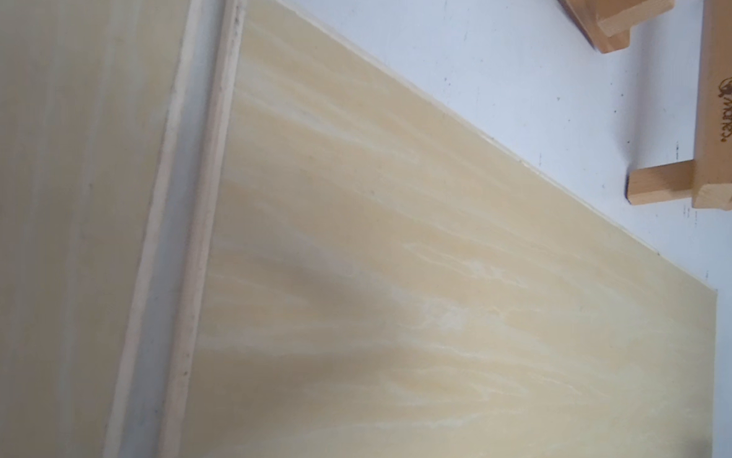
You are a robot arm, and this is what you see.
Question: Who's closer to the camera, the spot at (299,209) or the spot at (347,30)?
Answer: Going with the spot at (299,209).

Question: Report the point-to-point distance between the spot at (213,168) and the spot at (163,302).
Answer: The distance is about 3 cm.

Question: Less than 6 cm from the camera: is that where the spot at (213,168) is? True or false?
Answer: False.

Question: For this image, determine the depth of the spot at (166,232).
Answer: 10 cm, roughly.

